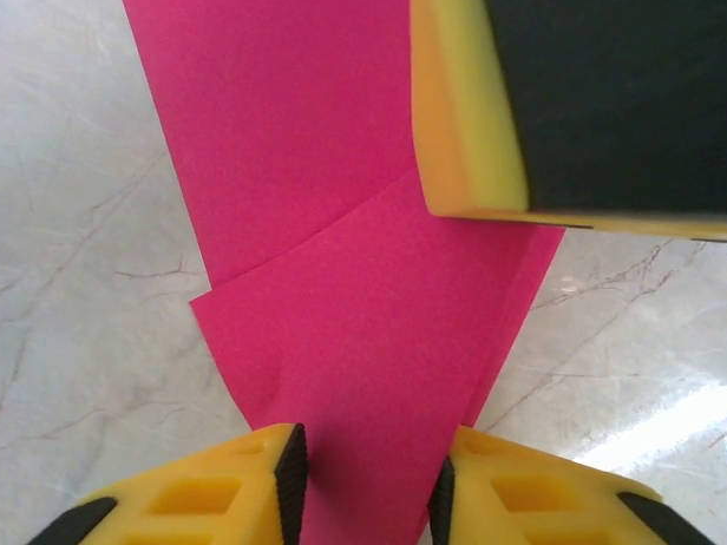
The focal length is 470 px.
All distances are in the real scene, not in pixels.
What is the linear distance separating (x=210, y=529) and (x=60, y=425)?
0.076 metres

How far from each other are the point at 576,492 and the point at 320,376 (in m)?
0.049

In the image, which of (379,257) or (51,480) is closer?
(379,257)

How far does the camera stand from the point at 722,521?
0.098 m

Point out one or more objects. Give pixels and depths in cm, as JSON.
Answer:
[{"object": "paper", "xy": [344, 283], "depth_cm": 9.2}]

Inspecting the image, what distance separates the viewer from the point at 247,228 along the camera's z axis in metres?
0.109

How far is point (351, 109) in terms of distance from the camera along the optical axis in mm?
108

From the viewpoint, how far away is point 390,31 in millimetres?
109

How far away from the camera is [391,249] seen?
8.5 centimetres

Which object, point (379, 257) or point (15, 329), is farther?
point (15, 329)

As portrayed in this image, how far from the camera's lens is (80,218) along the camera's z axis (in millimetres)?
113

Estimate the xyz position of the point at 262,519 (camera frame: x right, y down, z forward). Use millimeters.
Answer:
(-13, 32, 59)

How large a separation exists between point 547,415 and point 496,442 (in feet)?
0.098

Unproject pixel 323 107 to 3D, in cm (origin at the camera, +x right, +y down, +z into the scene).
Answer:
(-0.9, -3.9, 10.9)

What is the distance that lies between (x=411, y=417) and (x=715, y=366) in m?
0.071

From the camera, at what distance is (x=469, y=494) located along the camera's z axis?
63 mm

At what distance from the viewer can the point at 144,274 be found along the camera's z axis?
0.111 m
